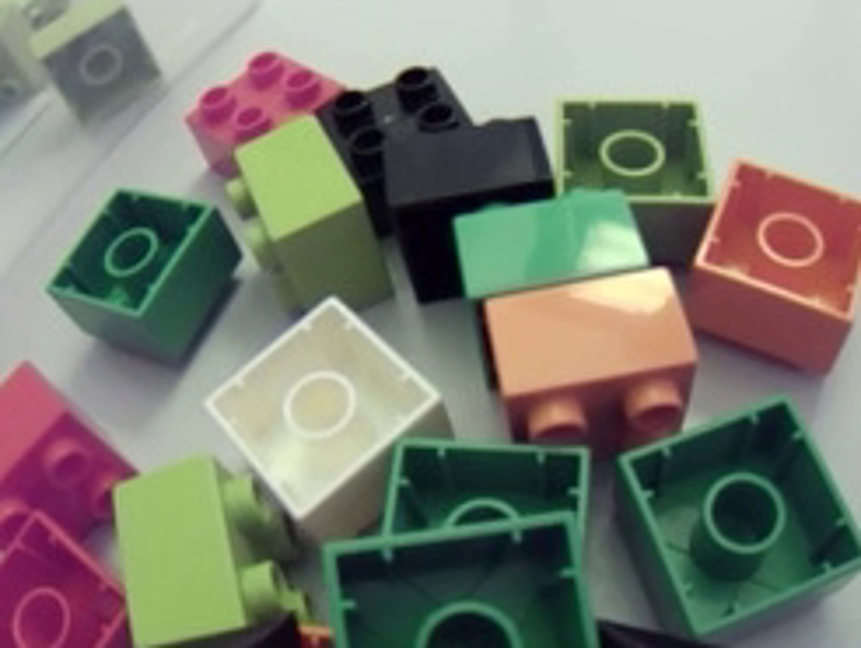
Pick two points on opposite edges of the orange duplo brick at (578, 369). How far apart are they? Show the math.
Real size ≈ 3.2 cm
Endpoints: (497, 385), (693, 348)
Size in pixels = √((693 - 497)² + (385 - 348)²) = 199 px
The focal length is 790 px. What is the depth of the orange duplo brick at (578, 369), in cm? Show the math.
Distance from the camera = focal length × real size / size in pixels = 790 × 3.2 / 199 = 12.7 cm
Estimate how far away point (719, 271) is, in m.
0.14
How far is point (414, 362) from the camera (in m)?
0.16
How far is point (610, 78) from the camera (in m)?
0.20
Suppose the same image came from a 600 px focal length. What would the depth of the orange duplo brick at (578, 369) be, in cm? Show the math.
Distance from the camera = focal length × real size / size in pixels = 600 × 3.2 / 199 = 9.6 cm
